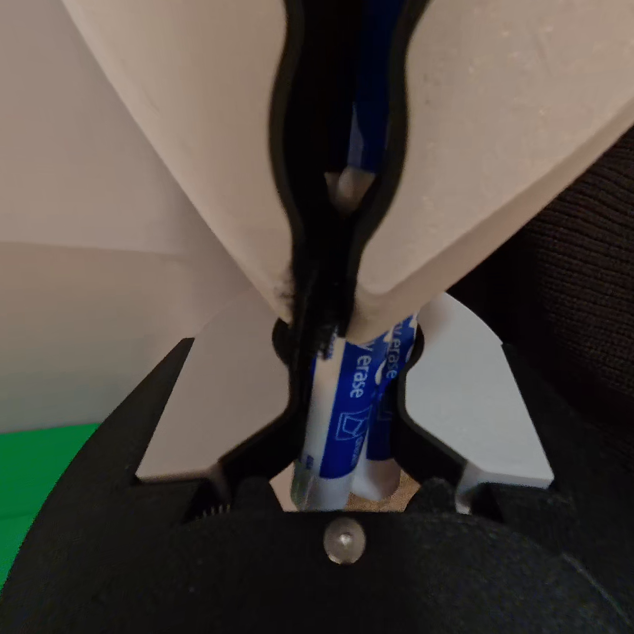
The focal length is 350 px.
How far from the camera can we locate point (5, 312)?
0.501 feet

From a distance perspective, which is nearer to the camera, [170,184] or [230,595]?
[230,595]

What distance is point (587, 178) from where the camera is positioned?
16.4 centimetres

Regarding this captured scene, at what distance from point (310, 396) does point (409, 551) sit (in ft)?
0.132

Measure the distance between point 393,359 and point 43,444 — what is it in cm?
16.6

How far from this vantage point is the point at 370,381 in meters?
0.076

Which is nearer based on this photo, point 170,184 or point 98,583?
point 98,583

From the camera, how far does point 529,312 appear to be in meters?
0.204

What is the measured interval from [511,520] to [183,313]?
0.153 metres

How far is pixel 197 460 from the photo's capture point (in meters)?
0.068

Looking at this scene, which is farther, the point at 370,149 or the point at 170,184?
the point at 170,184

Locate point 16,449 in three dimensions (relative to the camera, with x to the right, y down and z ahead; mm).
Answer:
(-125, 55, 165)

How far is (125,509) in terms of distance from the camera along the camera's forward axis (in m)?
0.062

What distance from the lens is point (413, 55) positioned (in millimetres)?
32

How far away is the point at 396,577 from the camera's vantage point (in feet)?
0.154

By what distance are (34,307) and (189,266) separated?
6.1cm

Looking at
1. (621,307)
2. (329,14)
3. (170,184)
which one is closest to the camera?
(329,14)

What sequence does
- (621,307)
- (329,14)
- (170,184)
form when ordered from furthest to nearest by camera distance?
(621,307) > (170,184) > (329,14)

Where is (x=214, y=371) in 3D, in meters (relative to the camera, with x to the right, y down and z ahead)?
(-0.024, 0.013, 0.087)

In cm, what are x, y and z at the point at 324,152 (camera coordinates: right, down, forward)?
(0.2, -2.9, 6.0)

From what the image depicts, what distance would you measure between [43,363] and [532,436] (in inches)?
7.43

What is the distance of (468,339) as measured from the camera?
0.090 metres

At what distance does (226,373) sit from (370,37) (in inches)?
2.83
